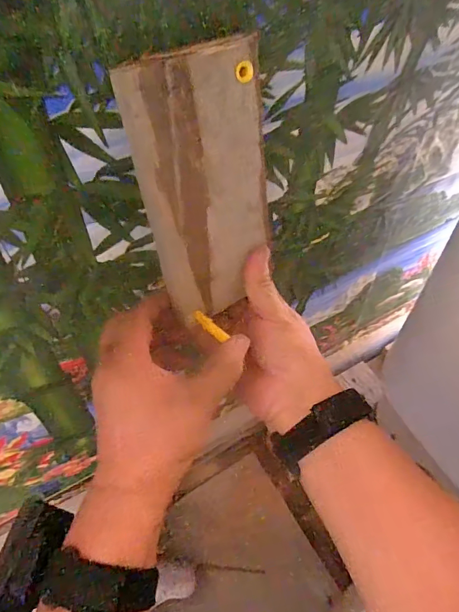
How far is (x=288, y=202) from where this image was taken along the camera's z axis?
38.9 cm

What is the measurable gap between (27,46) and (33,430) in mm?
349

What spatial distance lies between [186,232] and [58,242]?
0.297 ft

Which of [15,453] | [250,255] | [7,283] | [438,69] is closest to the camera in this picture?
[7,283]

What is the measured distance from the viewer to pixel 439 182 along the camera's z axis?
19.94 inches

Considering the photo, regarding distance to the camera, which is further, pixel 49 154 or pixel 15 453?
pixel 15 453

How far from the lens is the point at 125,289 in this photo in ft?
1.161

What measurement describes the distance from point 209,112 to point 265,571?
70.3cm

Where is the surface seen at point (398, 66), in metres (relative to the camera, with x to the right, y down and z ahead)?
(0.138, -0.196, 0.344)

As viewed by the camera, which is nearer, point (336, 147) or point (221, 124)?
point (221, 124)

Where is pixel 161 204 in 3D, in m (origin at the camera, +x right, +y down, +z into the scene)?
(-0.043, -0.065, 0.268)

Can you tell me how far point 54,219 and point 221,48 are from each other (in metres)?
0.149

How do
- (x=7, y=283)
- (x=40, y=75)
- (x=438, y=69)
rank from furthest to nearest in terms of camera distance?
1. (x=438, y=69)
2. (x=7, y=283)
3. (x=40, y=75)

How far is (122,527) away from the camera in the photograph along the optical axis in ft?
0.808

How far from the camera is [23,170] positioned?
0.249m

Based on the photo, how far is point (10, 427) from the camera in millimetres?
405

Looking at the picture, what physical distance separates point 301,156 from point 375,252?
0.229 meters

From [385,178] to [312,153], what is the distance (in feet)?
0.400

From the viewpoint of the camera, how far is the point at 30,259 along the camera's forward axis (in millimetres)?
291

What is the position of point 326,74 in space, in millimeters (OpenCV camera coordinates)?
(73, -173, 315)

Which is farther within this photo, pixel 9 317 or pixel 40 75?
pixel 9 317

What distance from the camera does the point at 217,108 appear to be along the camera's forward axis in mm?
256

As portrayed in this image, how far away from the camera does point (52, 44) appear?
0.707 ft
